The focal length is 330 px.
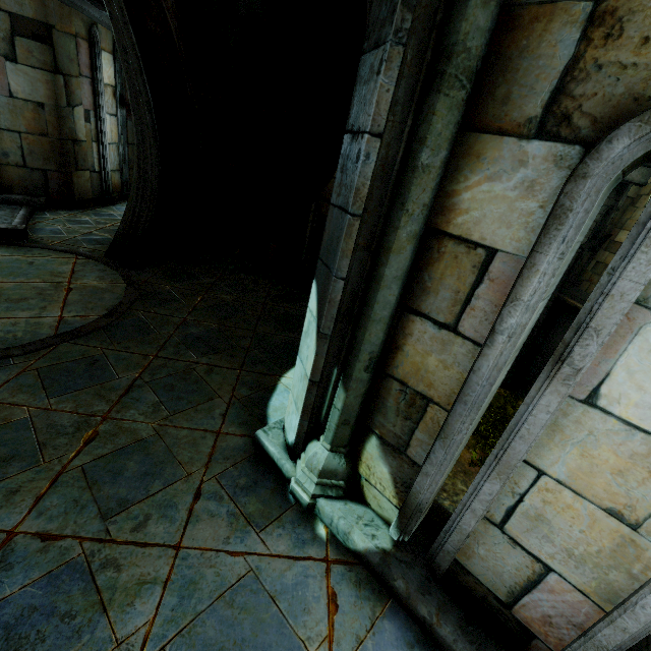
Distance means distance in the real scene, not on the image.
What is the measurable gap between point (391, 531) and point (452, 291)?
168 centimetres

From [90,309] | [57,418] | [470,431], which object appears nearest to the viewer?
[470,431]

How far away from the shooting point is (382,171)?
5.38 feet

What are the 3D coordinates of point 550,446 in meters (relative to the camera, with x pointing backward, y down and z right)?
(-1.49, 0.55, 1.03)

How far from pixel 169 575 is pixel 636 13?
3225mm

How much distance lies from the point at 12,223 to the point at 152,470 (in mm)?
6292

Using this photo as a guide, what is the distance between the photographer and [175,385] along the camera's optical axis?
3.25 m

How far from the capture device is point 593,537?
1452mm

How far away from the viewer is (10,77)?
241 inches

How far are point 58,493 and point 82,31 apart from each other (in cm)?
923

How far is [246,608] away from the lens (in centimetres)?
182

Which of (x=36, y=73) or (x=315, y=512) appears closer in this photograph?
(x=315, y=512)

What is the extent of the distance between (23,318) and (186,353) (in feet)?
6.02

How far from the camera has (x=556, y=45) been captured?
121 cm

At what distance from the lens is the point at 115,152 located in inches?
340

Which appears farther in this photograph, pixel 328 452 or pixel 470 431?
pixel 328 452

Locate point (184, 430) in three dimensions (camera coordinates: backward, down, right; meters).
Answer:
(-2.79, 0.90, -1.21)

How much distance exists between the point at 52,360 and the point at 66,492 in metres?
1.60

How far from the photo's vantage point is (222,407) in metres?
3.12

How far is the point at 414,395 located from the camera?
6.32 ft

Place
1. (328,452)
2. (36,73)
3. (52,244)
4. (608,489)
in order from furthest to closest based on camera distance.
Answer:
(36,73) > (52,244) > (328,452) > (608,489)

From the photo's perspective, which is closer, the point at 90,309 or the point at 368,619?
the point at 368,619

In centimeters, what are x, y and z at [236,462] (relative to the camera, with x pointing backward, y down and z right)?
(-263, 110, -72)
